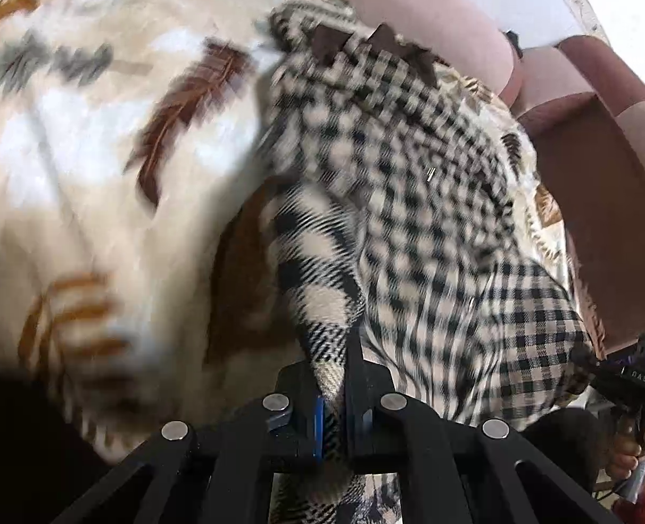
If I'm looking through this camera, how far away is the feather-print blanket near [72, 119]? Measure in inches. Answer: 6.0 in.
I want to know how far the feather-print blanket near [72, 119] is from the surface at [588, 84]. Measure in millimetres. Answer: 1258 mm.
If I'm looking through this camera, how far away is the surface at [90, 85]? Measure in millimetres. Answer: 167 mm.
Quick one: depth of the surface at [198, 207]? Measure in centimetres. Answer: 19.2 cm.
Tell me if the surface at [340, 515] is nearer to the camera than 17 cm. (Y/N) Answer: Y.
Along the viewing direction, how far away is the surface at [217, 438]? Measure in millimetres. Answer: 70 mm.
